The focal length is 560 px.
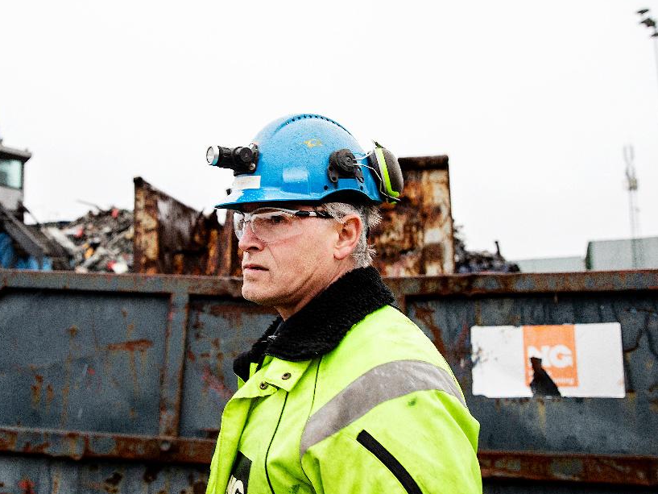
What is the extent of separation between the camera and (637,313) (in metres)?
2.51

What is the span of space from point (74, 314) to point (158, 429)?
27.4 inches

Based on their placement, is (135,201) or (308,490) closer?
(308,490)

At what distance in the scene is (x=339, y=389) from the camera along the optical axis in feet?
3.52

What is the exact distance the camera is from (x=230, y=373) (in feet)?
8.56

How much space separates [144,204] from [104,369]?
112cm

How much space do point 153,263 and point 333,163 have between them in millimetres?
2228

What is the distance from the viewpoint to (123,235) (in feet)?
52.4

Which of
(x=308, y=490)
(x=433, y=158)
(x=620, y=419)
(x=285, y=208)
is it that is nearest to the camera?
(x=308, y=490)

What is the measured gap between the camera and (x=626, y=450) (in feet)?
8.04

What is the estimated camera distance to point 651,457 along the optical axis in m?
2.41

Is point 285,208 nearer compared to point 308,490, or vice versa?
point 308,490

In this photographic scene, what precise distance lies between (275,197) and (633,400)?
1941 millimetres

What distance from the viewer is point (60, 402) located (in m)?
2.59

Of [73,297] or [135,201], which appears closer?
[73,297]

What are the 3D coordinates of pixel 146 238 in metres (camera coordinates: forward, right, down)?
(3.33, -1.12, -0.05)

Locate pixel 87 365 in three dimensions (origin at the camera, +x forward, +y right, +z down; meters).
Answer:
(2.60, -1.17, 0.57)

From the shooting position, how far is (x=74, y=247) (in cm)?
1478

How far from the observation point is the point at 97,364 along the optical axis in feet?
8.55

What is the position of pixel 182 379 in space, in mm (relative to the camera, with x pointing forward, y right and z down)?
(2600, -699, 629)

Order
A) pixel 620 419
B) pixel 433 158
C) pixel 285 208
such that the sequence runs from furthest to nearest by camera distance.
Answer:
pixel 433 158, pixel 620 419, pixel 285 208

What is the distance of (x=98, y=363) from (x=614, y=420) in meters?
2.33

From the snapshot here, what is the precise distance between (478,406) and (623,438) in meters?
0.59
